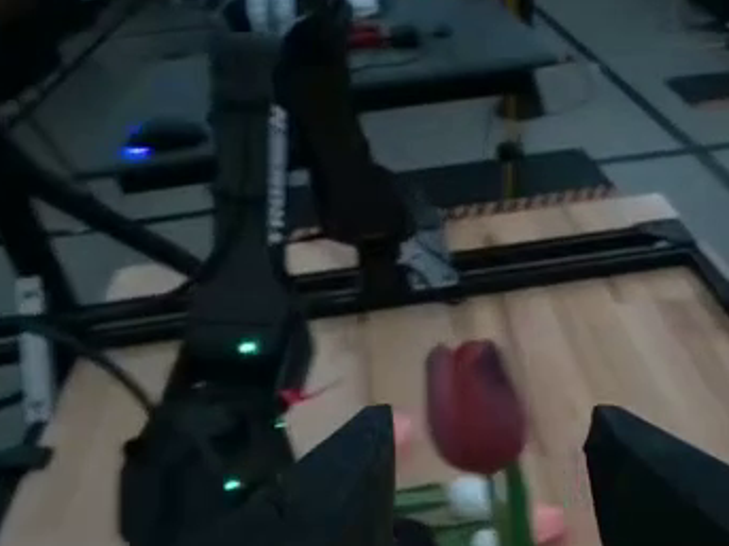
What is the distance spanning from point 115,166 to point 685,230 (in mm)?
817

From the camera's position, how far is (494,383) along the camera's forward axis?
0.216 m

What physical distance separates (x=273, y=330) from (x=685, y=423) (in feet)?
1.277

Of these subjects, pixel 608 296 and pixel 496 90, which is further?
pixel 496 90

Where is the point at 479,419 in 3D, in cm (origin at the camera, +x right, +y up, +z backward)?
(3.6, -4.6, -21.1)

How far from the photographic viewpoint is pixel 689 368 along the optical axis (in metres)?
0.642

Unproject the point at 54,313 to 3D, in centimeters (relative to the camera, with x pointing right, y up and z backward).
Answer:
(-32.9, -4.5, -77.4)

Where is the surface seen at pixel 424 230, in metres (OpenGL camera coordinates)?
(0.071, 0.049, -0.807)

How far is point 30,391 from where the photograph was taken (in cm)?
73.1

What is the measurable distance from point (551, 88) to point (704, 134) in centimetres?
90.5

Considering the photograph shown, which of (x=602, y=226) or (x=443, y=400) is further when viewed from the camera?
(x=602, y=226)

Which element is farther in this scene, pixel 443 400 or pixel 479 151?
pixel 479 151

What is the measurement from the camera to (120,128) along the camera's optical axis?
1.203 metres

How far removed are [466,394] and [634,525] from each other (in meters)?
0.129

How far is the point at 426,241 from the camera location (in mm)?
816

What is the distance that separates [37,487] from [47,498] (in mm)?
20

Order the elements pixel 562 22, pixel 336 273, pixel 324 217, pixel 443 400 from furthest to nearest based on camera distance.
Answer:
pixel 562 22 → pixel 336 273 → pixel 324 217 → pixel 443 400

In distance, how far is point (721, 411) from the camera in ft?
1.932

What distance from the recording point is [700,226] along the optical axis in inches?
90.77

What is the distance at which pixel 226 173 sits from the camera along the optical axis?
1.457 feet

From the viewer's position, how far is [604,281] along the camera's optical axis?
2.550 feet

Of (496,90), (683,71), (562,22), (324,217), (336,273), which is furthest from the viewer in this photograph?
(562,22)

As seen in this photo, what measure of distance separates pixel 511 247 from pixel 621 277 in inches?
5.46
